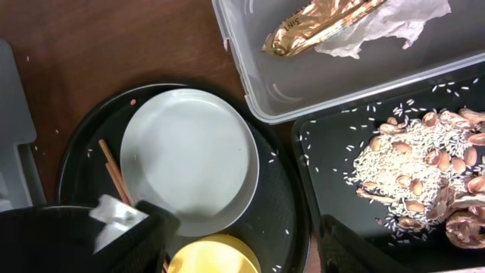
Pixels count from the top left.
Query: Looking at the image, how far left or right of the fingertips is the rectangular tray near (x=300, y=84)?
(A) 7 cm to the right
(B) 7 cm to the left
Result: A
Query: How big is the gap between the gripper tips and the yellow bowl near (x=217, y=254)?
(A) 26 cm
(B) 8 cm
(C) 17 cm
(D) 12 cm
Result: A
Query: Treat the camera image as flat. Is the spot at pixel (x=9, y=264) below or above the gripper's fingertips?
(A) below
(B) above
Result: A
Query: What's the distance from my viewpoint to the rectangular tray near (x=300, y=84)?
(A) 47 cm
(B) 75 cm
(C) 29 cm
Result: C
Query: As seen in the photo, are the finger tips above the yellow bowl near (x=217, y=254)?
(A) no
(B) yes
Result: B
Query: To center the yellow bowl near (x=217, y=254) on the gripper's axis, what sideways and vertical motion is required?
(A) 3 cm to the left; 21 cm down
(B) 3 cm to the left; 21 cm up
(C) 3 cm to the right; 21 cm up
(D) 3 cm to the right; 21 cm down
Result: A
